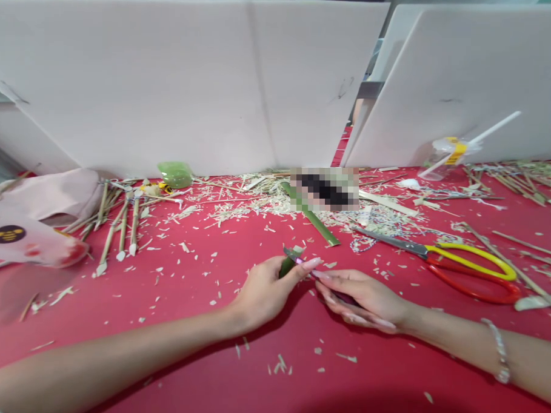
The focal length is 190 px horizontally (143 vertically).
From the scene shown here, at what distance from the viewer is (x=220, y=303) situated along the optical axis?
0.838 ft

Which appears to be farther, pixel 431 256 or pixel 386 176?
pixel 386 176

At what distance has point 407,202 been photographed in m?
0.450

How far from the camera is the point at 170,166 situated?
0.459m

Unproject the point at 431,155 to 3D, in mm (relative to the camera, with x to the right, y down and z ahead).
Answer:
(430, -188, 543)

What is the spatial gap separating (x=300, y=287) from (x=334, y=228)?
0.527 feet

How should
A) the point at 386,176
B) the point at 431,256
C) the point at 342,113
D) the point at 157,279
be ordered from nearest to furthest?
the point at 157,279
the point at 431,256
the point at 342,113
the point at 386,176

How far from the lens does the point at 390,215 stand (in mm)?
410

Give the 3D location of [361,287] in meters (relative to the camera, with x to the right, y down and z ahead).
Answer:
(0.095, 0.120, 0.218)

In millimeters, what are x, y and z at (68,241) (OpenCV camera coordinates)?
(-322, 72, 282)

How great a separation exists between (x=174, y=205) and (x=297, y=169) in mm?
320

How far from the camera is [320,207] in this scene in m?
0.458

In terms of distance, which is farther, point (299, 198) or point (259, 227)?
point (299, 198)

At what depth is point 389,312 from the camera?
0.670 feet

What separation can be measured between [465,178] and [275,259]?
642 mm

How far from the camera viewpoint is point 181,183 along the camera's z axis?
1.619 feet

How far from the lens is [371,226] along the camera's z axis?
1.244ft

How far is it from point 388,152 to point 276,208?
39.7 cm

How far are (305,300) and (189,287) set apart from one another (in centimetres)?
16.5

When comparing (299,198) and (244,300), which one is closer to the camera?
(244,300)

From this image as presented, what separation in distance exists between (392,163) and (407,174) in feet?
0.197

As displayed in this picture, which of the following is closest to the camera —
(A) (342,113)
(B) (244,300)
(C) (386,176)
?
(B) (244,300)

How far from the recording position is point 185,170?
1.593 ft
